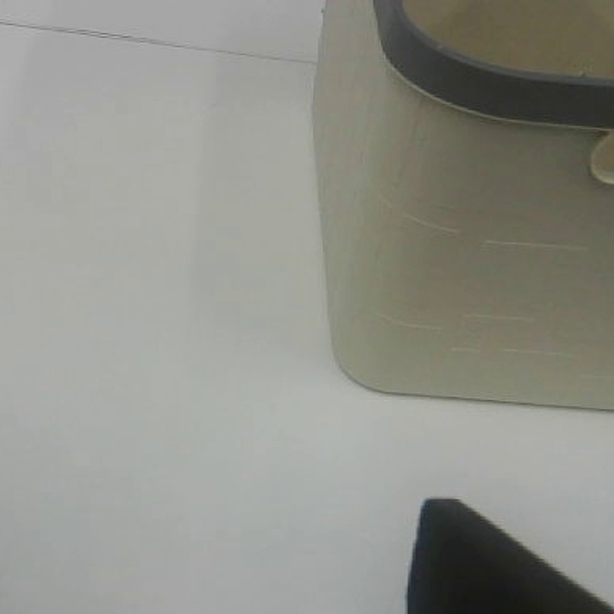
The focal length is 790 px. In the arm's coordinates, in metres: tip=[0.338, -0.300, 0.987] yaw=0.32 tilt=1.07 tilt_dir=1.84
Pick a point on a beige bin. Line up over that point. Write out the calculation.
Beige bin: at (507, 140)
Where the gripper would land: below the picture
Gap right in the picture ≈ 0.133 m
Gap up in the picture ≈ 0.207 m
Picture right, in the arm's axes = (cos(yaw), sin(yaw)) = (cos(0.32), sin(0.32)) = (0.949, 0.315)
Picture up, in the arm's axes = (-sin(yaw), cos(yaw)) = (-0.315, 0.949)
Move = gap right × picture right + gap up × picture up = 0.133 × (0.949, 0.315) + 0.207 × (-0.315, 0.949) = (0.061, 0.238) m
Target = tip + move = (0.338, -0.300) + (0.061, 0.238) = (0.399, -0.062) m
Distance to move = √(0.061² + 0.238²) = 0.246 m
Lined up before moving (within 0.02 m)? 0.246 ≥ 0.02, so no
